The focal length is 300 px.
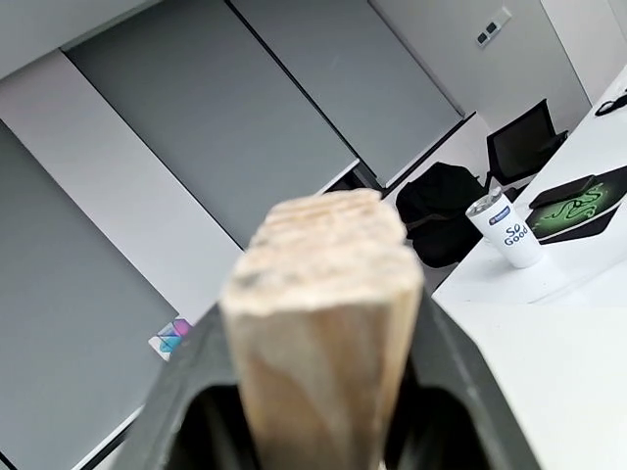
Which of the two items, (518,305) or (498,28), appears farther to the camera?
(498,28)

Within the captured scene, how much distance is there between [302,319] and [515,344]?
59.0 cm

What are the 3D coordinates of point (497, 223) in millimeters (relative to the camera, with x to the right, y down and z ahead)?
(386, -53, 649)

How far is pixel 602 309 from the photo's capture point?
1.470 feet

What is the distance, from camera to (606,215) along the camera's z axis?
0.616 metres

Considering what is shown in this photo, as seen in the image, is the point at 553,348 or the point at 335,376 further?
the point at 553,348

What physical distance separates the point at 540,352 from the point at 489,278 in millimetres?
296

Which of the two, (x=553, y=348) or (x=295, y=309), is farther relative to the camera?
(x=553, y=348)

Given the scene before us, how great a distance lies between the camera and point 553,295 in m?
0.544

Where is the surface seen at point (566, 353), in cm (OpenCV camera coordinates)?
(35.7, 15.3, 43.0)

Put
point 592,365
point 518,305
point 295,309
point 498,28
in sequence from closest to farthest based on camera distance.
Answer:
point 295,309 < point 592,365 < point 518,305 < point 498,28

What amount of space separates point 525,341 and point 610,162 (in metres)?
0.630

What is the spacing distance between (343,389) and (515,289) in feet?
2.321

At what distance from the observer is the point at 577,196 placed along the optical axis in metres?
0.758

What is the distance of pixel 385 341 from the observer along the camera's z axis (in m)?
0.054

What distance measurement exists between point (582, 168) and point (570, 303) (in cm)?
58.0

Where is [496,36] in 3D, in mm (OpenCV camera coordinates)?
(1150, -1378, 1932)

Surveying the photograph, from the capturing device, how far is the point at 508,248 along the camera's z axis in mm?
666

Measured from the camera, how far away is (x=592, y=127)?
103.9cm

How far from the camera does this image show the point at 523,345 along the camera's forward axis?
19.58 inches

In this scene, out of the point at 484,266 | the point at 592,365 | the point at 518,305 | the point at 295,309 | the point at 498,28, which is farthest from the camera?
the point at 498,28

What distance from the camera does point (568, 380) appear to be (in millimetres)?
397

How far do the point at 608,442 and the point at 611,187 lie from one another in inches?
24.81
